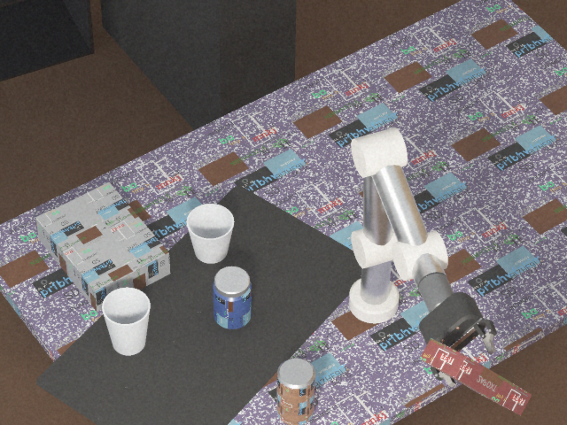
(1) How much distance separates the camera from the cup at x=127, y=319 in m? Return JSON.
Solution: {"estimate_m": 3.65}
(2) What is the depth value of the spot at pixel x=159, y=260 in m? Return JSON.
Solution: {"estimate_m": 3.70}
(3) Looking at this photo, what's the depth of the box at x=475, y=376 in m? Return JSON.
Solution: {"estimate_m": 3.18}
